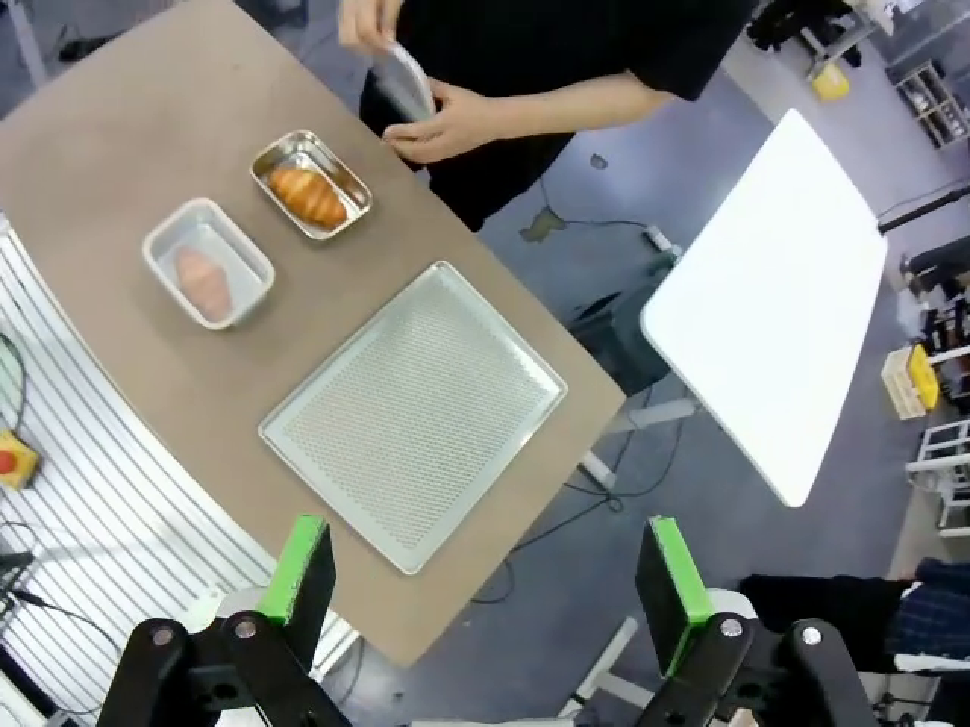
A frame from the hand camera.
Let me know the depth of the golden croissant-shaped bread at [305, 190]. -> 78.4 cm.
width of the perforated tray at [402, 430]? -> 40.4 cm.
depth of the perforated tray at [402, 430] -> 81.1 cm.
